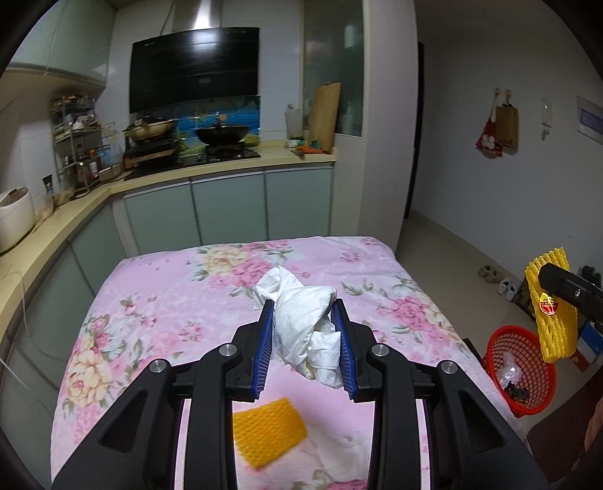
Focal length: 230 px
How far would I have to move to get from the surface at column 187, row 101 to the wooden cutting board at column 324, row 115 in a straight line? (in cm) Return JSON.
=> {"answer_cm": 91.3}
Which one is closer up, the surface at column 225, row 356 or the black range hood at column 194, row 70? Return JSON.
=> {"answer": "surface at column 225, row 356"}
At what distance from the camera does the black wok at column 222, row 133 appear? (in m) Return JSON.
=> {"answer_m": 1.045}
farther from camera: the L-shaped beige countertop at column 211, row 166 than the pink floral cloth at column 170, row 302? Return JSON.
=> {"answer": true}
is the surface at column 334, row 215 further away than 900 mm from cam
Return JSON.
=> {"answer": true}
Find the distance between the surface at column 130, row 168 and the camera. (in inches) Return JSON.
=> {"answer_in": 44.9}
